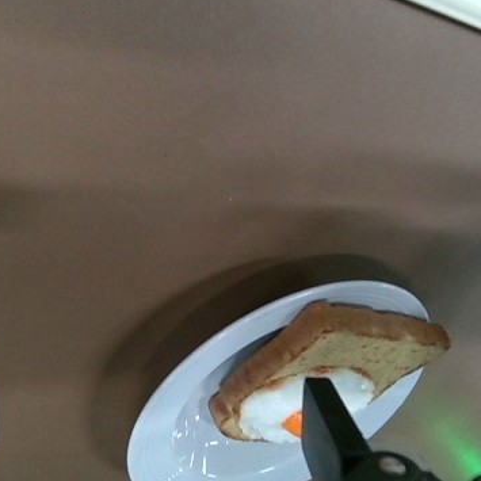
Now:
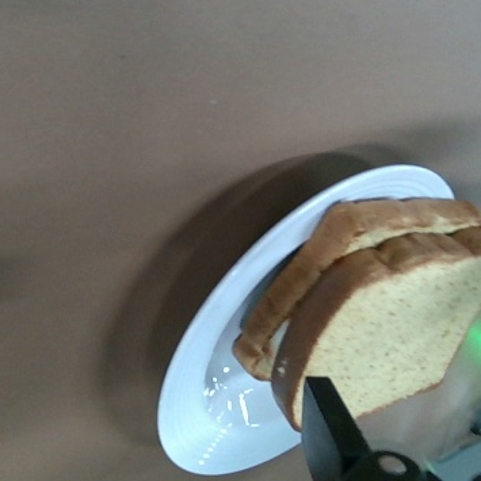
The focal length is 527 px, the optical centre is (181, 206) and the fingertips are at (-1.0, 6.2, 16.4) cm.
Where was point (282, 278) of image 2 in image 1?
[261, 352]
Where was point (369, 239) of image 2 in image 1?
[336, 338]
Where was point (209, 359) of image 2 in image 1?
[185, 403]
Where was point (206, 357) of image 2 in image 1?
[183, 400]
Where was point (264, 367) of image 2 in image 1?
[232, 426]
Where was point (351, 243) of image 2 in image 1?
[319, 338]
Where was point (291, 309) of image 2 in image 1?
[263, 381]
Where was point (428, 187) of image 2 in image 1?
[406, 306]
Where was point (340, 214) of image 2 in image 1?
[316, 312]
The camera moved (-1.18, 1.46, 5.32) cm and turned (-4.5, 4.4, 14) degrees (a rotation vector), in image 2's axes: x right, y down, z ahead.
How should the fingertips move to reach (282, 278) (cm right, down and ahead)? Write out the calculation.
Match in image 1: (261, 352)
Lens distortion: small
Without the rotation = (261, 352) rotated by (4.5, -4.4, -14) degrees = (246, 289)
Parallax in x = 246 - 282 = -36 px
Pixels from centre = 246 - 181 = 65 px
Depth = (focal length * move right - pixels from centre * move ahead) / parallax = (527 * (-1.18) - 65 * 5.32) / (-36) = (-621.86 - 345.8) / (-36) = -967.66 / (-36) = 26.9 cm
Right of the camera = (x - centre x) * depth / focal length = (282 - 181) * 26.9 / 527 = 5.2 cm
Down from the camera = (y - centre y) * depth / focal length = (278 - 206) * 26.9 / 527 = 3.7 cm
Offset = (right, down, depth) - fingertips = (5.2, 3.7, 26.9) - (-1.0, 6.2, 16.4) = (6.2, -2.5, 10.5) cm
Between the fingers? no
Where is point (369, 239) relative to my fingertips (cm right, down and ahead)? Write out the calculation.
Match in image 1: (336, 338)
Lens distortion: small
Without the rotation = (336, 338) rotated by (4.5, -4.4, -14) degrees = (313, 258)
Parallax in x = 313 - 369 = -56 px
Pixels from centre = 313 - 181 = 132 px
Depth = (focal length * move right - pixels from centre * move ahead) / parallax = (527 * (-1.18) - 132 * 5.32) / (-56) = (-621.86 - 702.24) / (-56) = -1324.1 / (-56) = 23.6 cm
Right of the camera = (x - centre x) * depth / focal length = (369 - 181) * 23.6 / 527 = 8.4 cm
Down from the camera = (y - centre y) * depth / focal length = (239 - 206) * 23.6 / 527 = 1.5 cm
Offset = (right, down, depth) - fingertips = (8.4, 1.5, 23.6) - (-1.0, 6.2, 16.4) = (9.4, -4.7, 7.2) cm
Between the fingers? no
